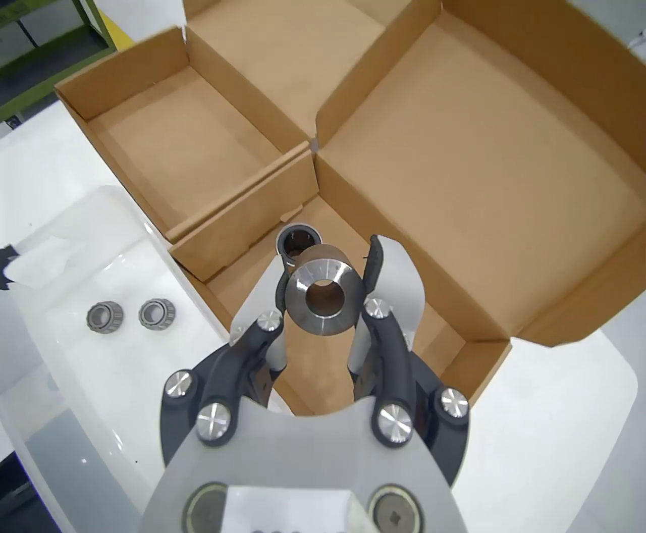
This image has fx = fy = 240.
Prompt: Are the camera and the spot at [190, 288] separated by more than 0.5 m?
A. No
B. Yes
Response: A

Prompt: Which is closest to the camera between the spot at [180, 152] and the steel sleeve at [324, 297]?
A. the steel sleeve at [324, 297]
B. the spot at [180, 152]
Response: A

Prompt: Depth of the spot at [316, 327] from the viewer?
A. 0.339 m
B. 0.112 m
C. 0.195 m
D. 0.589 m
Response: B

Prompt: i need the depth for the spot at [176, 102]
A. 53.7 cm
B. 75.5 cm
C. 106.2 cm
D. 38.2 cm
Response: D

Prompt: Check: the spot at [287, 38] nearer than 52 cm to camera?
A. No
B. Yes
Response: B

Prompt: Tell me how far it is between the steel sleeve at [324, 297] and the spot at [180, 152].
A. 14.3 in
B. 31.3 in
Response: A

